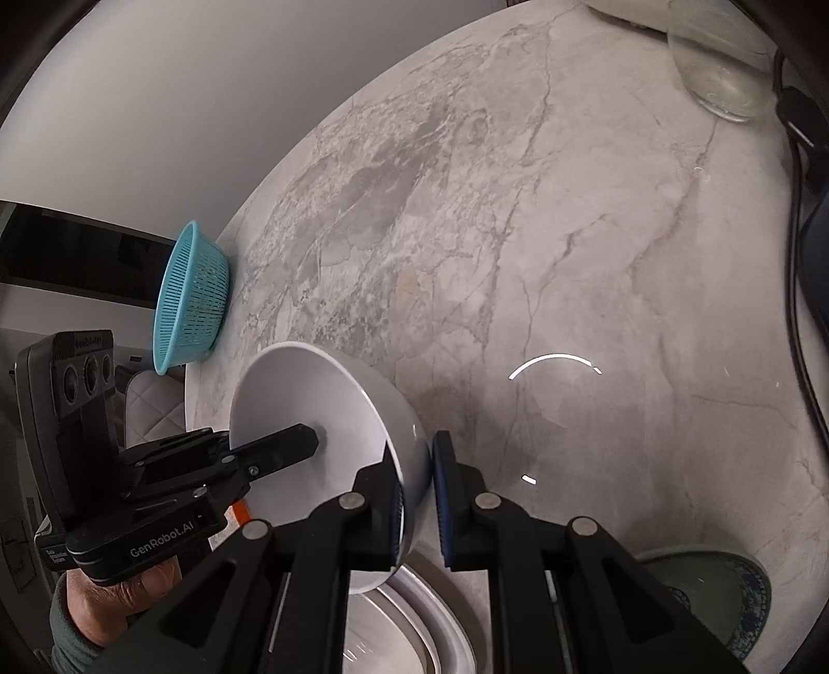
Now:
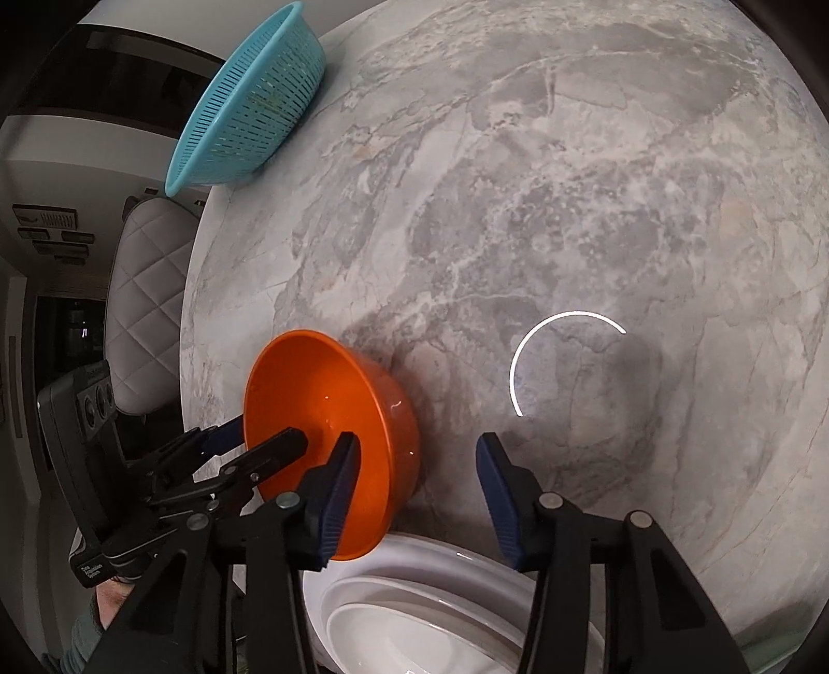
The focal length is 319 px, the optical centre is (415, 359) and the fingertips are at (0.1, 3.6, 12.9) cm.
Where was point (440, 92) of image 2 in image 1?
[279, 283]
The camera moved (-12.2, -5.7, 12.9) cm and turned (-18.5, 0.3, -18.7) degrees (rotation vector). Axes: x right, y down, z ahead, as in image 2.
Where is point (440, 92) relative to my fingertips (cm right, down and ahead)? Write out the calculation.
Same point in image 1: (279, 283)
Lens distortion: too large to triangulate
Estimated depth ≈ 15.3 cm
Right of the camera ≈ 1.6 cm
Down from the camera ≈ -17.4 cm
Offset = (right, down, depth) − fingertips = (1.6, -17.4, 15.3) − (0.1, 3.6, 12.9) = (1.5, -21.0, 2.4) cm
Between the fingers? no
